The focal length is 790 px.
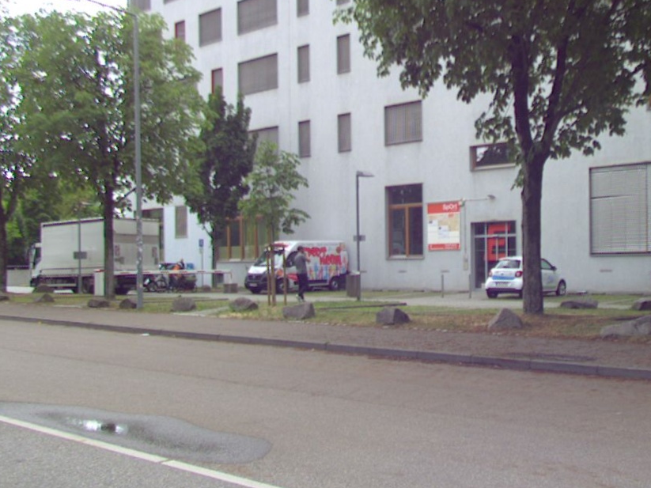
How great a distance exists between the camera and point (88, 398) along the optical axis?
9.49 meters

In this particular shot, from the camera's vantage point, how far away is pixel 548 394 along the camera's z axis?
863 centimetres

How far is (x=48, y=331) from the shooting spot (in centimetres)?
1898

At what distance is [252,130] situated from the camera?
45.1 meters

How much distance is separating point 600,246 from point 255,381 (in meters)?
23.5

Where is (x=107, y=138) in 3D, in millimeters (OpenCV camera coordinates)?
(-6744, -3200, 25311)

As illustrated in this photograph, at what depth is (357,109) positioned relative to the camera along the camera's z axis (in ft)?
130

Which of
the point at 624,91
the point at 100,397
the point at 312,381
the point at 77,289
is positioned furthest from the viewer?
the point at 77,289

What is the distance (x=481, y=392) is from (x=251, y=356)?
5082 millimetres

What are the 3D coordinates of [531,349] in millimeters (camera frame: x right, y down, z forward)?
(3185, 1585, 11950)

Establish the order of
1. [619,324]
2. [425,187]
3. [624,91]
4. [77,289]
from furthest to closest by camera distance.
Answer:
[77,289] > [425,187] > [624,91] > [619,324]

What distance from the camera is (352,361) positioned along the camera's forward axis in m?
12.1

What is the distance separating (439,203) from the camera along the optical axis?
118ft

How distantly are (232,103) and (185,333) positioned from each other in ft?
103

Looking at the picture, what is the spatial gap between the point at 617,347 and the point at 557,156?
16.8 feet

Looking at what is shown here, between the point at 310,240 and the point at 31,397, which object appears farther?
the point at 310,240

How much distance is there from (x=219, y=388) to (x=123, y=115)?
1842 centimetres

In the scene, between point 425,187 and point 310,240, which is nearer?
point 425,187

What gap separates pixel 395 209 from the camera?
37983 millimetres

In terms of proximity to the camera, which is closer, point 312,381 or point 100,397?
point 100,397

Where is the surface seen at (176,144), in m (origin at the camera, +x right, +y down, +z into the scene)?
(-5.07, -3.35, 27.80)

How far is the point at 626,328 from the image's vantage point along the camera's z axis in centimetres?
1248

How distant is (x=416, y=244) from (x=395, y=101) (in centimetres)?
714
